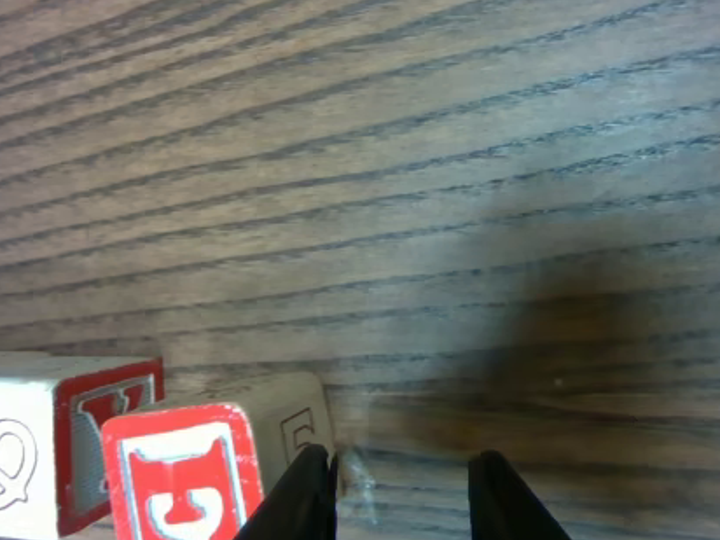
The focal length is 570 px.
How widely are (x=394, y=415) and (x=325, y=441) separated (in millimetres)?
15

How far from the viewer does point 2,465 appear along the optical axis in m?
0.112

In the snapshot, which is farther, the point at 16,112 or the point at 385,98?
the point at 16,112

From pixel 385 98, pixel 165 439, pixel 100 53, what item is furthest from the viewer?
pixel 100 53

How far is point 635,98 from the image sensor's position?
0.331ft

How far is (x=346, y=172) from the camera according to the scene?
0.396 ft

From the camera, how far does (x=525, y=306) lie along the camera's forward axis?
0.108 m

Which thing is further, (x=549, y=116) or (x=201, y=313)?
(x=201, y=313)

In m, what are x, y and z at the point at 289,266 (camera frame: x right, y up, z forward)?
(-0.015, 0.001, 0.125)

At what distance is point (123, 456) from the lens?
10.0 centimetres

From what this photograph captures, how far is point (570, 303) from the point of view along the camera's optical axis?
0.344 feet

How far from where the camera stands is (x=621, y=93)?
0.102 m

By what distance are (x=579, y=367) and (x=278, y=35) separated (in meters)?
0.094

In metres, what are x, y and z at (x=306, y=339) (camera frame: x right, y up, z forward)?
(-0.011, -0.015, 0.124)

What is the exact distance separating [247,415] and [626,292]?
71 millimetres

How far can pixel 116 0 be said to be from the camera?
141 mm

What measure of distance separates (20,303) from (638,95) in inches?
5.95
